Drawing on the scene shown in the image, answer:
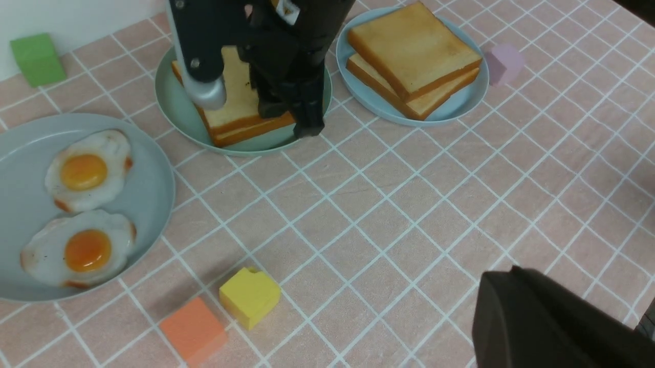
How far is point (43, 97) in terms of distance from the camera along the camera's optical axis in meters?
0.48

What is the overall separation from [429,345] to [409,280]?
0.06m

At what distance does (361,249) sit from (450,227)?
0.10 m

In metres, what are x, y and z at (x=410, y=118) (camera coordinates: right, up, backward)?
(0.089, 0.080, -0.522)

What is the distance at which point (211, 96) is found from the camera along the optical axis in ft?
1.05

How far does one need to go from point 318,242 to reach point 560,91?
15.39 inches

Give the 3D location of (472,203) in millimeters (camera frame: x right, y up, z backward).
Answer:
(155, -15, -506)

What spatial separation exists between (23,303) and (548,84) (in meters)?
0.63

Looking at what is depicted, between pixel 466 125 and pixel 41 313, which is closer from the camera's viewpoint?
pixel 41 313

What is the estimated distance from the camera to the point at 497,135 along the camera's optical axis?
0.55 metres

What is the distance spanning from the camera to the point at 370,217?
48.9cm

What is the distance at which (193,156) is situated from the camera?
0.48m

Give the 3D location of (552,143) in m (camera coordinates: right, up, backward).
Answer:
(0.267, 0.056, -0.561)

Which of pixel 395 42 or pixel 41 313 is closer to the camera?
pixel 41 313

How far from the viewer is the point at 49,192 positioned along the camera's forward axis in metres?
0.41

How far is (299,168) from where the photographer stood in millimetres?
501

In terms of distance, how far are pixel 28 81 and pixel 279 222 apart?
29.9cm

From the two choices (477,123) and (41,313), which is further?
(477,123)

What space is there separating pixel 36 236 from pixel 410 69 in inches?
15.58

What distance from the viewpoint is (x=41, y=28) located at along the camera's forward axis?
0.49 m

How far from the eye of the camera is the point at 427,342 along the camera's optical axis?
0.43 metres
